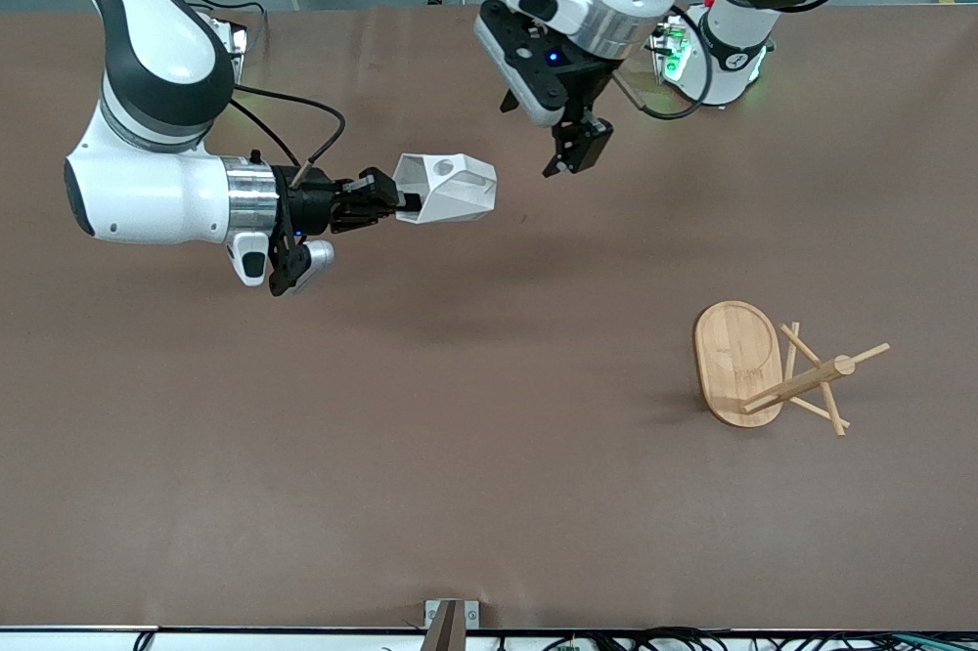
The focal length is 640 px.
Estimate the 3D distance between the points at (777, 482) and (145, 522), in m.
1.017
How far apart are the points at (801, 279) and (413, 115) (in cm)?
79.0
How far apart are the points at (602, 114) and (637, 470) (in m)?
0.696
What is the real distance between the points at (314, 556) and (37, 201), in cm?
86.6
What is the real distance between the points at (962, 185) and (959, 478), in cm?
56.3
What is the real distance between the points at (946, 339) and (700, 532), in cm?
56.5
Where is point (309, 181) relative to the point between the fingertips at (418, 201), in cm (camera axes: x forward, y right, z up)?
-11.3, -10.8, 0.4
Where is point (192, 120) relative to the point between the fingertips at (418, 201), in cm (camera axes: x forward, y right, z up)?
-23.8, -18.0, 3.1
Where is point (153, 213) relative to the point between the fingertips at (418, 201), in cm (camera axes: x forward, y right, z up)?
-20.1, -23.0, -4.2
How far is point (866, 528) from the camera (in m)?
1.000
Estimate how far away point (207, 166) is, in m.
0.609
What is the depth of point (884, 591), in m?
0.966
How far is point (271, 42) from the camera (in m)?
1.364
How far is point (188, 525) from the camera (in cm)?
102.1
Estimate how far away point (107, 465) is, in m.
1.058
